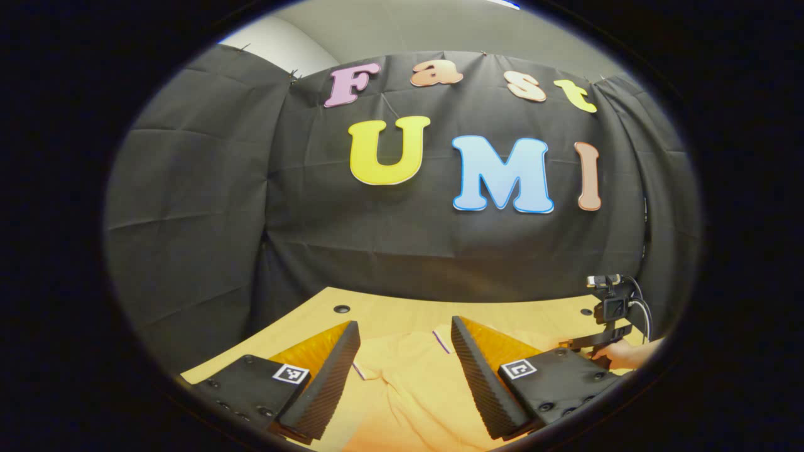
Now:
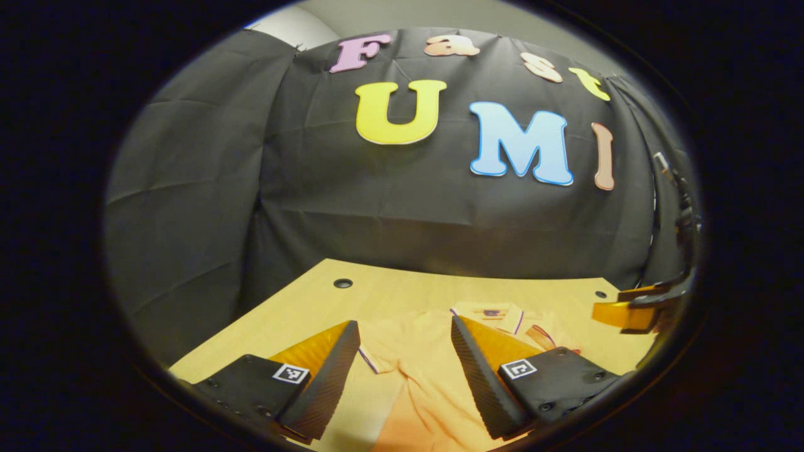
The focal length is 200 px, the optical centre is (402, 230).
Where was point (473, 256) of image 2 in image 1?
[459, 284]
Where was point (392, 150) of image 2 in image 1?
[383, 189]
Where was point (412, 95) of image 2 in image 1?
[399, 134]
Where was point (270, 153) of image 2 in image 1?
[274, 189]
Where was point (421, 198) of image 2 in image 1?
[410, 233]
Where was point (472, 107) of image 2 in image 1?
[455, 142]
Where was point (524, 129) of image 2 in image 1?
[504, 160]
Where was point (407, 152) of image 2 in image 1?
[397, 190]
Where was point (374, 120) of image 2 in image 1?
[366, 161]
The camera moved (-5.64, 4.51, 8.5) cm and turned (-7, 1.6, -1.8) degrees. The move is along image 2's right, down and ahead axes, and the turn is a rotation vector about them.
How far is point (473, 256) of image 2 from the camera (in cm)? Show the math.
In image 1: (459, 284)
Lens distortion: too large to triangulate
Depth by eye ≈ 65.1 cm
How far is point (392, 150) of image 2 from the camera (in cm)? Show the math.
In image 1: (383, 189)
Lens distortion: too large to triangulate
Depth by eye ≈ 66.5 cm
